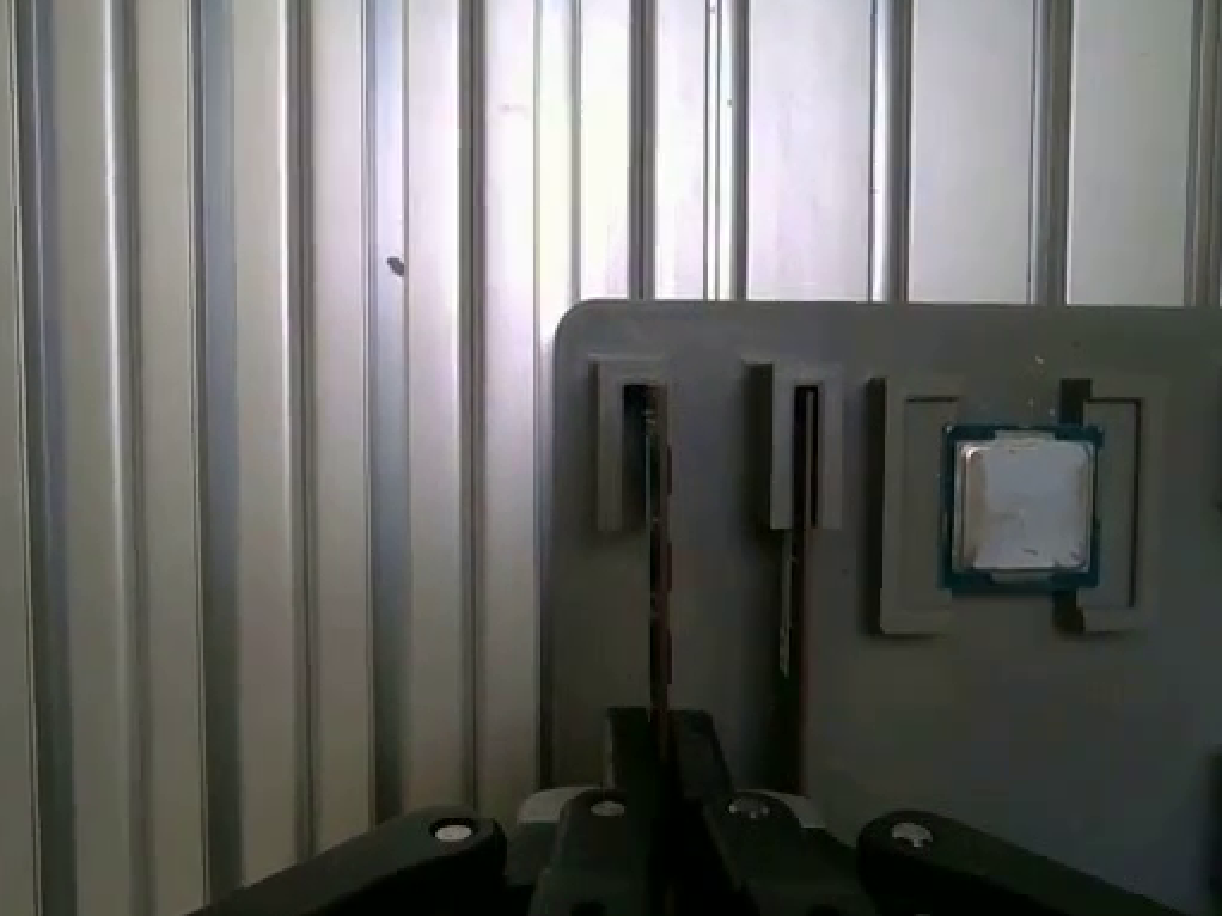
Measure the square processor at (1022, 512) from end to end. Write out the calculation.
Actual size ≈ 3.6 cm
Edge pixels: (1022, 426), (1022, 589)
Size in the image = 589 − 426 = 163 px
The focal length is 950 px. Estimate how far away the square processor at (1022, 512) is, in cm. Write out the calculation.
Distance from the camera = focal length × actual size ÷ size in the image = 950 × 3.6 ÷ 163 = 21.0 cm
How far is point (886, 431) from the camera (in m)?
0.208
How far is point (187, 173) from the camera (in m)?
0.216
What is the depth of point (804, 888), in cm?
9.1
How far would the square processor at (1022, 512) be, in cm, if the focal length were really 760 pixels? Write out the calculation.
Distance from the camera = focal length × actual size ÷ size in the image = 760 × 3.6 ÷ 163 = 16.8 cm
